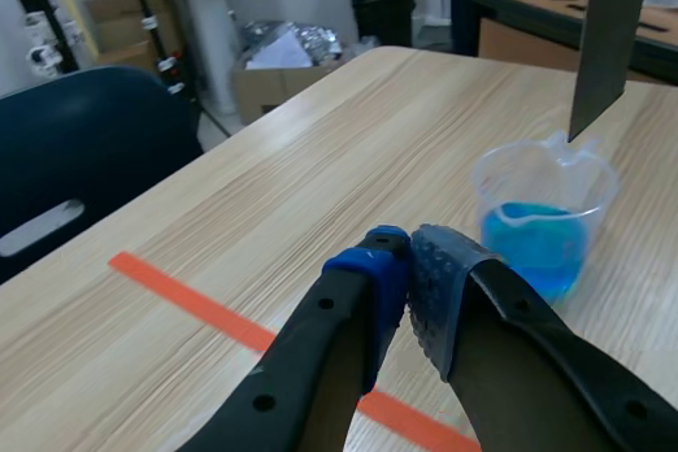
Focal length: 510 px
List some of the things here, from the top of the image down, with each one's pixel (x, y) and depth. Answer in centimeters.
1. white paper sheet: [286, 52]; 217.4 cm
2. cardboard box: [142, 55]; 207.4 cm
3. cardboard box: [257, 92]; 220.8 cm
4. clear plastic beaker: [542, 205]; 37.7 cm

